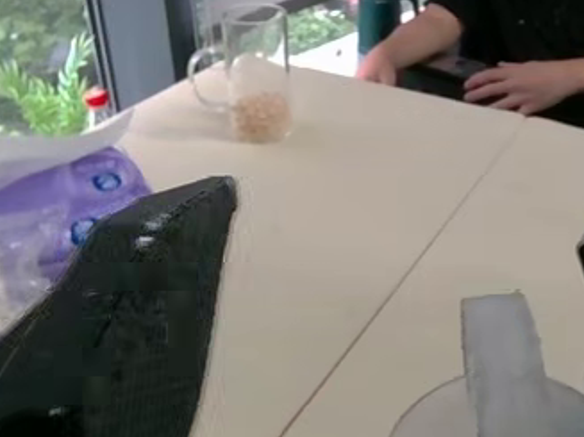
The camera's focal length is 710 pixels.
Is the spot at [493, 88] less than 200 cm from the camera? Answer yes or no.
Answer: Yes.
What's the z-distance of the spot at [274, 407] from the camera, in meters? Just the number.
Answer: 0.410
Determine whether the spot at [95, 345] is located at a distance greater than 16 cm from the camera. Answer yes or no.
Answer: No.
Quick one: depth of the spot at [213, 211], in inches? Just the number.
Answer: 3.7
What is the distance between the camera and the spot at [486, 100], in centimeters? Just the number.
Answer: 99.3
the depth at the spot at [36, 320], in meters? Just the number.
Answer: 0.069
